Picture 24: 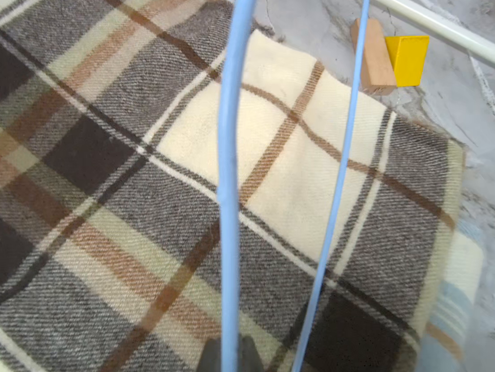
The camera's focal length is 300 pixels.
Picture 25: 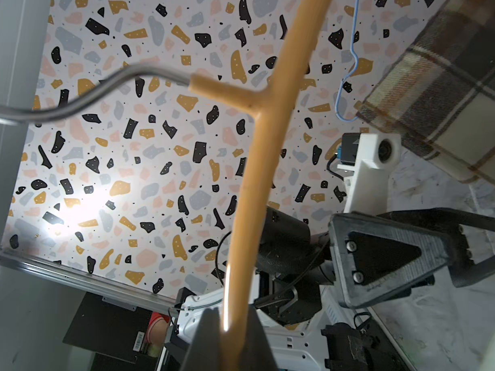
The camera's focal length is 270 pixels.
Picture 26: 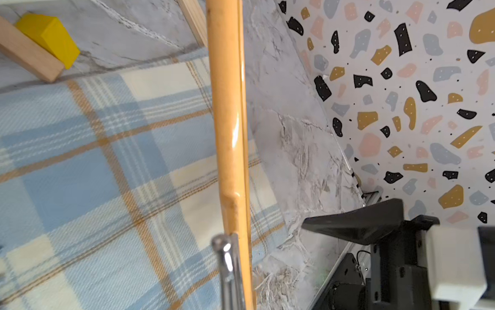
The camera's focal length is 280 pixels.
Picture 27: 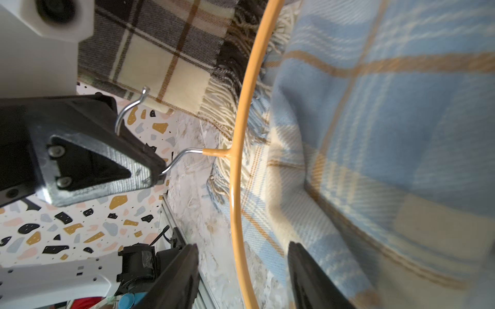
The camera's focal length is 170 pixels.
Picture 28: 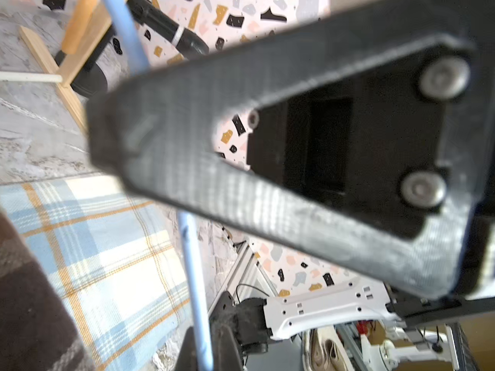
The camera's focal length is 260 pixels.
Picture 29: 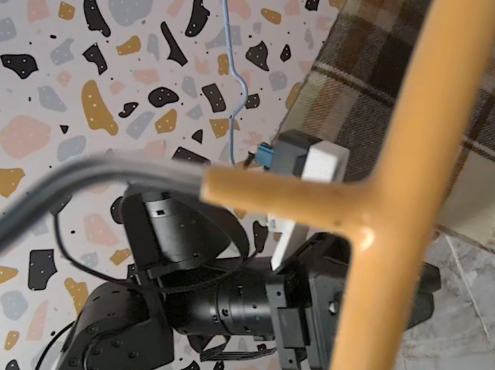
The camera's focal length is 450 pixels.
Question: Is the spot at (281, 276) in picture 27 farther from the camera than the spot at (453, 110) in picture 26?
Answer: Nope.

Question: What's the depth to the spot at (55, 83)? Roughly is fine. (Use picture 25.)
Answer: 66 centimeters.

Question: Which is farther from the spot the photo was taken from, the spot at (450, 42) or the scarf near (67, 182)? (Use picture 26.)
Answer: The spot at (450, 42).

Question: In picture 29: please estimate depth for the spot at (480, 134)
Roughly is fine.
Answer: 39 centimeters.

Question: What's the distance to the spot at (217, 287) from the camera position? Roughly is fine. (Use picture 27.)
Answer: 33 centimeters.

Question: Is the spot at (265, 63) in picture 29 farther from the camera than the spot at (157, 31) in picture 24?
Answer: Yep.

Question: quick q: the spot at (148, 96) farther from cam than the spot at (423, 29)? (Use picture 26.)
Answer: Nope.

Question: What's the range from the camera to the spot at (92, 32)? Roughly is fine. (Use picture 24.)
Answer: 23 centimeters.

